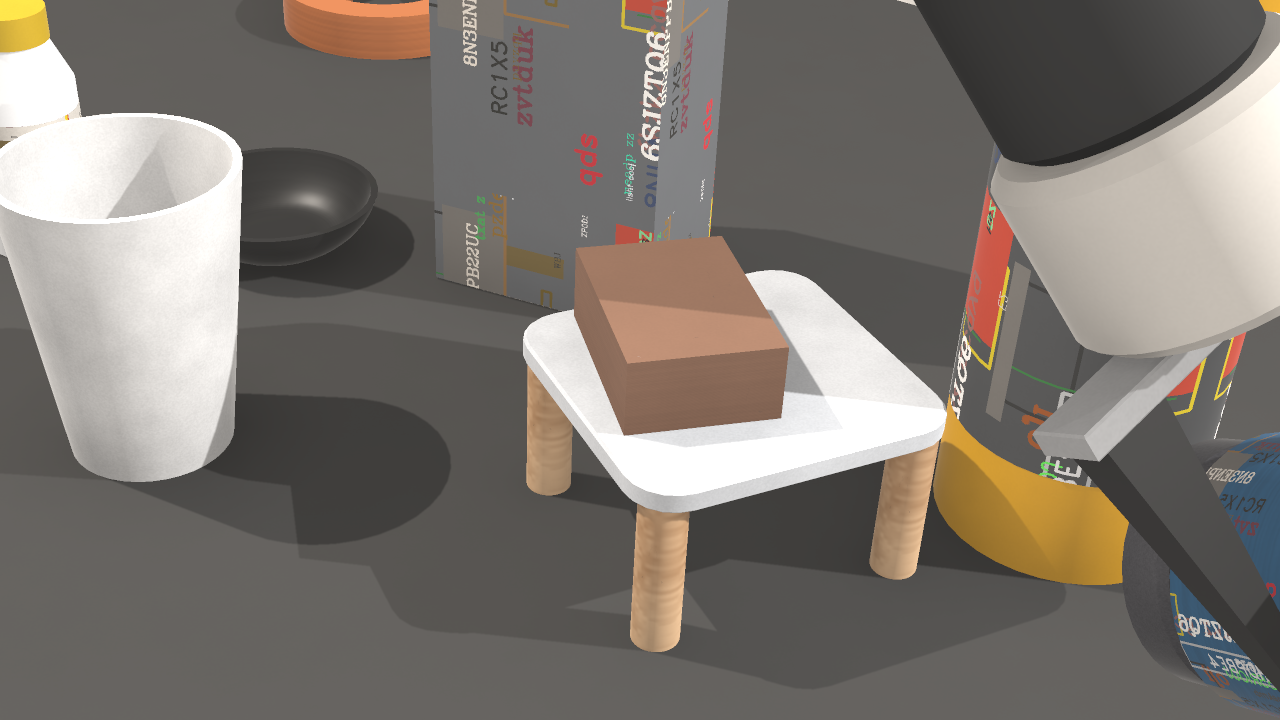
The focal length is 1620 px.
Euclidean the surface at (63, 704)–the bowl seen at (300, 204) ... 0.30 m
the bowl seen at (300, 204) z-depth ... 0.72 m
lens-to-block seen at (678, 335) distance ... 0.49 m
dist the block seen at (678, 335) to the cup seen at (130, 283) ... 0.17 m
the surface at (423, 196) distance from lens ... 0.74 m
